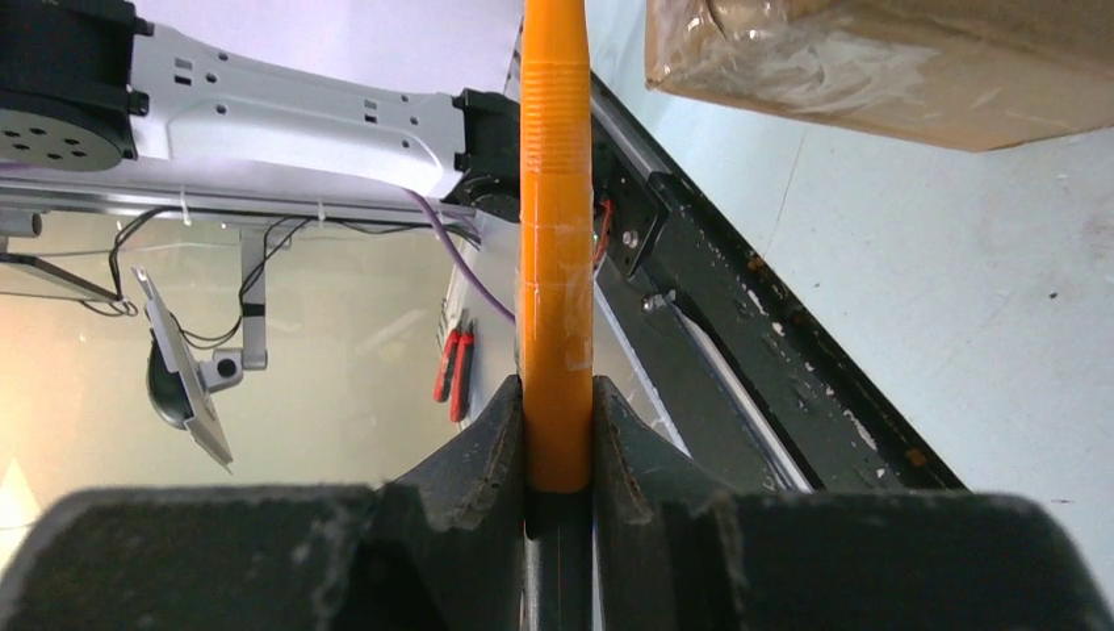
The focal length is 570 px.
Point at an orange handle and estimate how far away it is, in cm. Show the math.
Pixel: (555, 299)
Edge pixels: (522, 246), (591, 246)
Apparent span = 591 - 522 = 69 px
Physical span ≈ 1.4 cm
Depth = focal length × physical span / apparent span = 570 × 1.4 / 69 = 11.6 cm
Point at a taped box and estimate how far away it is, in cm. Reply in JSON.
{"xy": [976, 75], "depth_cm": 14.9}
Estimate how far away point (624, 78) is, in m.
0.49
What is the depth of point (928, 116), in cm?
18.7
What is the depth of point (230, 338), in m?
0.79
